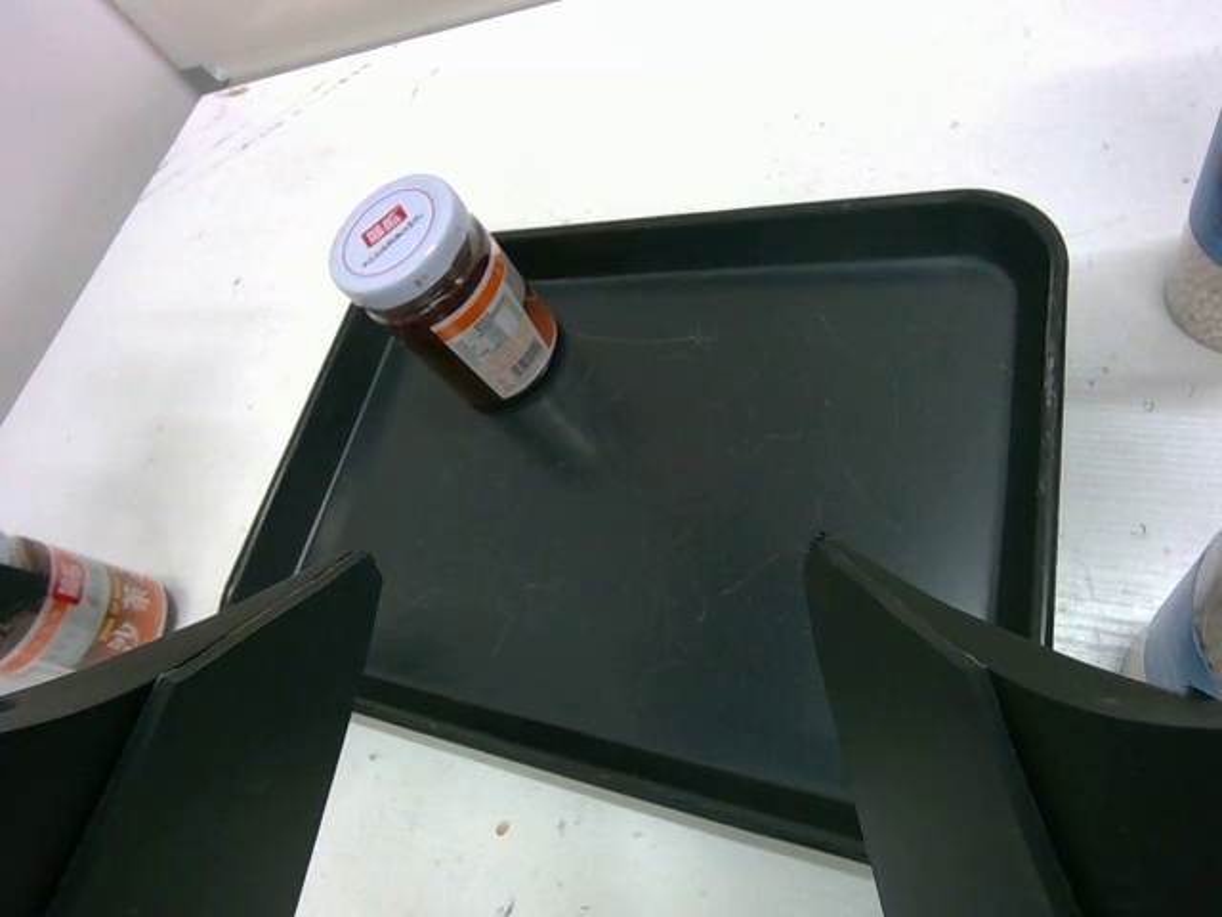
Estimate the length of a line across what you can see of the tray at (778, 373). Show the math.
Actual size ≈ 23.7 cm
Opposite edges: (589, 780), (757, 210)
Size in the image = √((757 - 589)² + (780 - 210)²) = 594 px
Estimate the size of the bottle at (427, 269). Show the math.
Actual size ≈ 10.7 cm
Opposite edges: (361, 203), (538, 380)
Size in the image = √((538 - 361)² + (380 - 203)²) = 250 px
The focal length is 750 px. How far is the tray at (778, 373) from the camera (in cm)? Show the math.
Distance from the camera = focal length × actual size / size in the image = 750 × 23.7 / 594 = 29.9 cm
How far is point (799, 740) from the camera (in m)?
0.247
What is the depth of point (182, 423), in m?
0.472
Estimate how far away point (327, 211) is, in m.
0.512
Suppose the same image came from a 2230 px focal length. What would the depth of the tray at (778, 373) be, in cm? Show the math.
Distance from the camera = focal length × actual size / size in the image = 2230 × 23.7 / 594 = 89.0 cm
